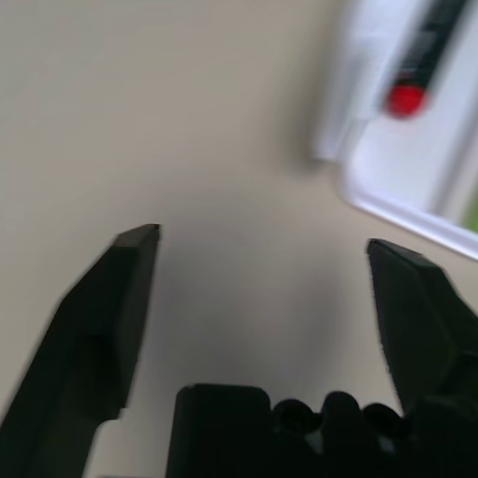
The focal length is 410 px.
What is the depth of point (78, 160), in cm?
20.9
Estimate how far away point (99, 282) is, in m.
0.088
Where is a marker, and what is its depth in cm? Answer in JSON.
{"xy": [407, 96], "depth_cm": 18.2}
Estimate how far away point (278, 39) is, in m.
0.212
